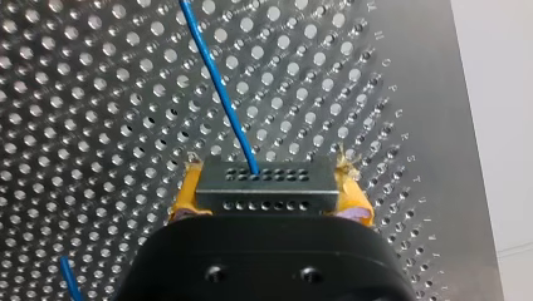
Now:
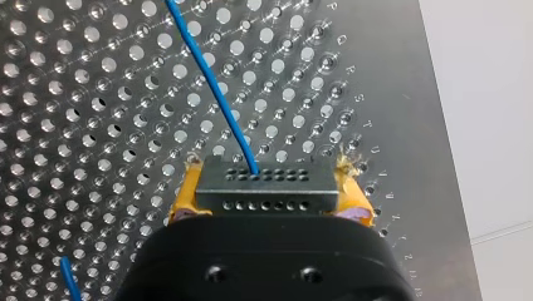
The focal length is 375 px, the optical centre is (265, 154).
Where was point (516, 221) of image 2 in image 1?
out of view
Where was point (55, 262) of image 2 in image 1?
hidden
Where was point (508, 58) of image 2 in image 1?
out of view
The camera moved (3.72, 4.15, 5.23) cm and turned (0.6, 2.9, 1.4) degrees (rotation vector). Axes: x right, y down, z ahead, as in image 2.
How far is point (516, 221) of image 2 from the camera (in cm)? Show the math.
Same point in image 1: out of view, so can't triangulate
Estimated depth ≈ 30.0 cm
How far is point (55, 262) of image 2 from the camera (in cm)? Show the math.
Same point in image 1: hidden, so can't triangulate
Estimated depth ≈ 30.6 cm
